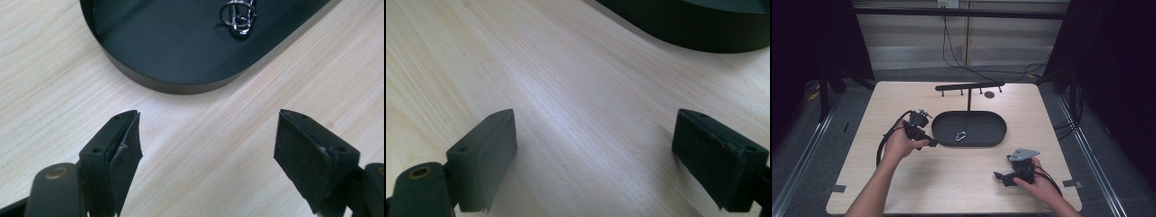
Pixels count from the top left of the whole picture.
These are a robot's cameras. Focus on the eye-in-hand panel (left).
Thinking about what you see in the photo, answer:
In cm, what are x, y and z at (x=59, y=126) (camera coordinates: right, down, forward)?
(-10.0, 1.3, 16.6)

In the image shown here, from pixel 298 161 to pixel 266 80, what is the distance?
119mm

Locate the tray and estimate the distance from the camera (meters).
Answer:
[163, 38], 0.189 meters

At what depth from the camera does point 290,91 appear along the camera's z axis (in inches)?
7.67

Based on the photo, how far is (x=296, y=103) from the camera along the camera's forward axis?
19.4 centimetres

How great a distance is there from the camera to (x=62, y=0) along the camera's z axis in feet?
0.61

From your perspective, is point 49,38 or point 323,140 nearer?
point 323,140

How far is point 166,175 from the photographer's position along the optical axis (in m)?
0.17

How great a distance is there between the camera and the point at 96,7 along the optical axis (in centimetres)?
18.6

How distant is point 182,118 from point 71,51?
104mm

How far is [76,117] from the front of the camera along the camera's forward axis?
16.9 cm

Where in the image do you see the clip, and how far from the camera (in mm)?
(238,13), 201 mm

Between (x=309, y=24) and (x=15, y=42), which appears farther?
(x=309, y=24)

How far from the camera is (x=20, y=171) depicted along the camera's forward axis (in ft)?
0.52

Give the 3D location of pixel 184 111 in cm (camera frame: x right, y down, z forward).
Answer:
(-0.6, 0.3, 18.0)

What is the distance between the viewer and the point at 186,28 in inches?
7.59

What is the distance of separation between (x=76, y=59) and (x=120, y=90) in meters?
0.04

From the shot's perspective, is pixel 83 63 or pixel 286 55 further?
pixel 286 55

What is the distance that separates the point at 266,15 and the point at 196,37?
0.07 meters
